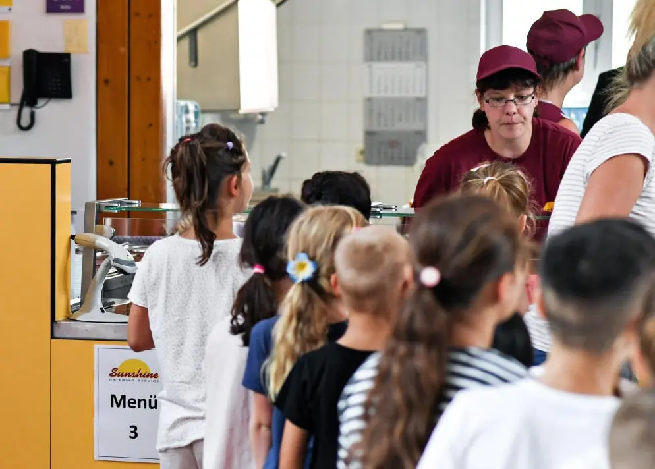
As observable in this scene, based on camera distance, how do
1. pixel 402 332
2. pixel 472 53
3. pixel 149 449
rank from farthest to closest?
pixel 472 53
pixel 149 449
pixel 402 332

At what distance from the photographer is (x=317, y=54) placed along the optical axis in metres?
9.51

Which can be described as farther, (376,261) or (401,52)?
(401,52)

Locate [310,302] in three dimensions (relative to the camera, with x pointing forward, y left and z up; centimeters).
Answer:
(327, 3, -12)

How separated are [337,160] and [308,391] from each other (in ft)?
22.0

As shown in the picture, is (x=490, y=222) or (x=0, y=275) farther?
(x=0, y=275)

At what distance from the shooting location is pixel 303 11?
31.1 feet

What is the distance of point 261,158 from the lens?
9.55m

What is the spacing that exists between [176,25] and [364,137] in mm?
1141

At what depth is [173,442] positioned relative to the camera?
13.7 ft

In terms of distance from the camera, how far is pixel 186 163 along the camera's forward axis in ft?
13.8

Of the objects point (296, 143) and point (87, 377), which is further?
point (296, 143)

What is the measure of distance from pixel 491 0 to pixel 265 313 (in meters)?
5.88

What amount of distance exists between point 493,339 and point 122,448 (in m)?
2.60

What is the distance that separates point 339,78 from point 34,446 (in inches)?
169

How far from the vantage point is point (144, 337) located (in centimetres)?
432

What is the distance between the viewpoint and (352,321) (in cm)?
294

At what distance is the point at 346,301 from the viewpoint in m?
2.94

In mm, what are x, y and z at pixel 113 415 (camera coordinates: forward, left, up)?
(5444, 637, -541)

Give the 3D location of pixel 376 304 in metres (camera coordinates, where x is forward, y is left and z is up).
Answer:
(2.89, -0.08, -0.11)

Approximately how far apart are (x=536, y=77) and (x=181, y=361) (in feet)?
4.87

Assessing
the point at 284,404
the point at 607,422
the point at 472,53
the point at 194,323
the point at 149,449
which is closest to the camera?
the point at 607,422

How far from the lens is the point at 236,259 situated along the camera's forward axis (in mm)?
4161
